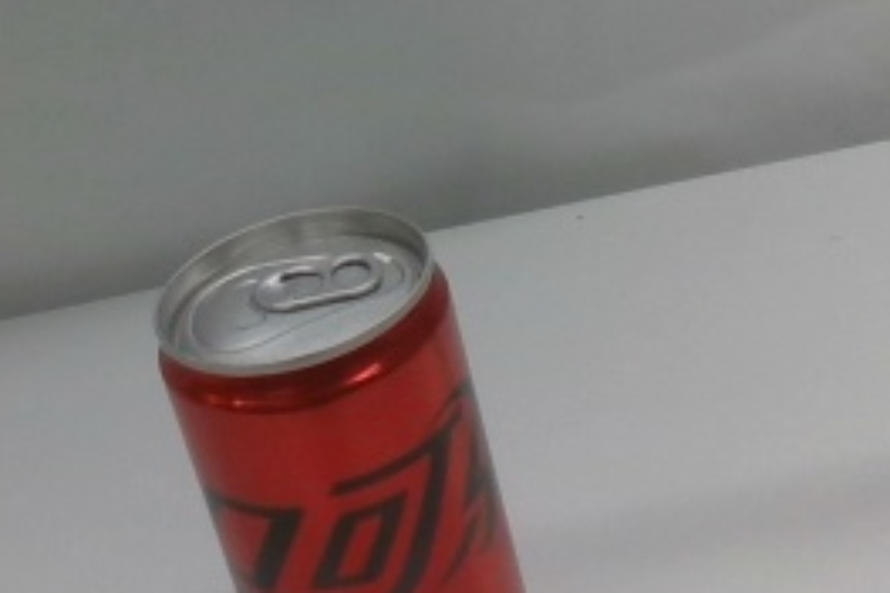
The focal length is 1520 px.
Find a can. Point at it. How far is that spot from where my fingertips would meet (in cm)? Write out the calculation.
Where the fingertips would meet: at (392, 532), depth ≈ 11.9 cm
Can: at (352, 466), depth ≈ 26.1 cm
Ahead = object depth − fingertip depth = 26.1 − 11.9 = 14.2 cm
Right of the fingertips ≈ 0.2 cm
Down from the fingertips ≈ 2.7 cm
Straight-line distance = √(ahead² + right² + down²) = √(14.2² + 0.2² + 2.7²) = 14.5 cm
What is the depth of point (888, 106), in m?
0.625
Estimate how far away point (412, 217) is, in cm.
63.4
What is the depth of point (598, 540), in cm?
42.0
